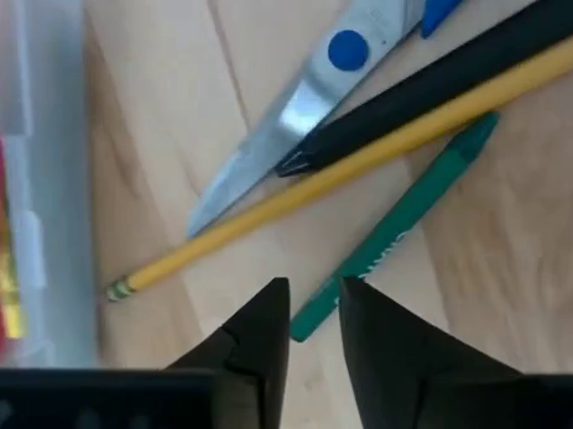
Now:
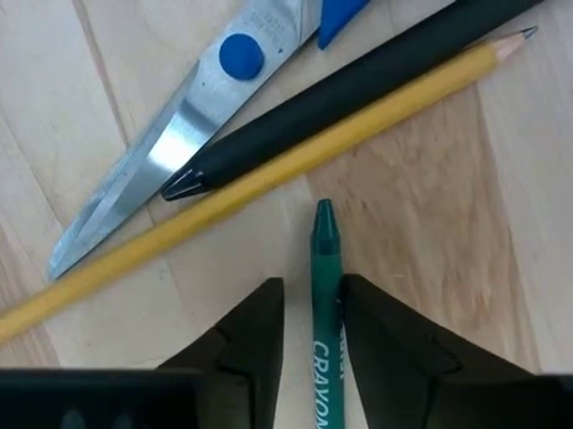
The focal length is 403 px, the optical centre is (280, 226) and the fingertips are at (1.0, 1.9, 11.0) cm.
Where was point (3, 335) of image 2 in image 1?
[152, 278]
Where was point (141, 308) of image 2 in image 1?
[252, 262]
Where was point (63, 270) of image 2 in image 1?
[196, 231]
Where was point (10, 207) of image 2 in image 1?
[159, 180]
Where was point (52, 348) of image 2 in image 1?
[187, 293]
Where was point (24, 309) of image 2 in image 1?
[167, 259]
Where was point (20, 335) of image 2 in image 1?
[164, 279]
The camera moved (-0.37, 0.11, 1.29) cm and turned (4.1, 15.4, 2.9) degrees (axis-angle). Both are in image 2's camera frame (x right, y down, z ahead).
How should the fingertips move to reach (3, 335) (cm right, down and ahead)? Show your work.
Same point in image 1: (152, 278)
Lens distortion: small, but the parallax is too slight for a reliable depth
Depth: about 9.7 cm
Right of the camera: about -6.8 cm
Down from the camera: about 2.7 cm
Offset = (right, down, depth) - fingertips = (-6.8, 2.7, 9.7) - (1.0, 1.9, 11.0) = (-7.8, 0.8, -1.3) cm
Between the fingers? no
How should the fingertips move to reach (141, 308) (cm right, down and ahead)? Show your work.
Same point in image 1: (252, 262)
Lens distortion: small
With the camera's turn undone = (252, 262) rotated by (-4.1, -15.4, -2.9) degrees = (140, 299)
Shift in y = 299 - 308 = -9 px, too small to triangulate
Depth: about 9.4 cm
Right of the camera = (x - centre x) * depth / focal length = (141 - 280) * 9.4 / 403 = -3.2 cm
Down from the camera = (y - centre y) * depth / focal length = (308 - 226) * 9.4 / 403 = 1.9 cm
Offset = (right, down, depth) - fingertips = (-3.2, 1.9, 9.4) - (1.0, 1.9, 11.0) = (-4.2, 0.0, -1.6) cm
Between the fingers? maybe
